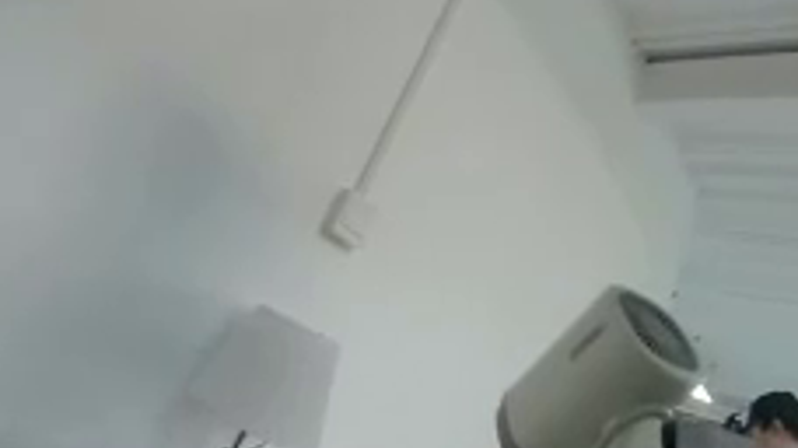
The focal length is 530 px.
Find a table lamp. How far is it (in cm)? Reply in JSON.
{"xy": [264, 379], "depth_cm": 73.2}
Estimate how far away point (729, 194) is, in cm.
237.9
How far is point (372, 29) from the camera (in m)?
1.053
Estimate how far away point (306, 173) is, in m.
0.969
